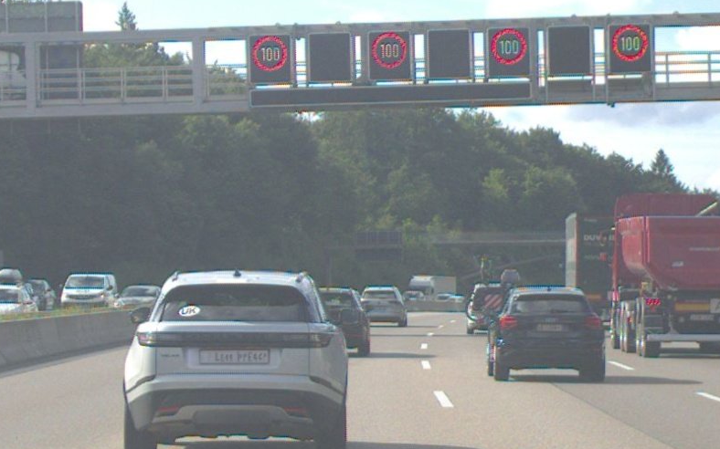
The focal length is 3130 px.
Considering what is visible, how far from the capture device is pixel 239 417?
2475 centimetres

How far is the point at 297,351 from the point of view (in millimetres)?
24804

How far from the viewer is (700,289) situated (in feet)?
215

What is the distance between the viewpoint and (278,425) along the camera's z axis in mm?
24796

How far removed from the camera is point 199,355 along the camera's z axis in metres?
24.8

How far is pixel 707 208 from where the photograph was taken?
7449 centimetres

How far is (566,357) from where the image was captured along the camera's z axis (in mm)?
48551
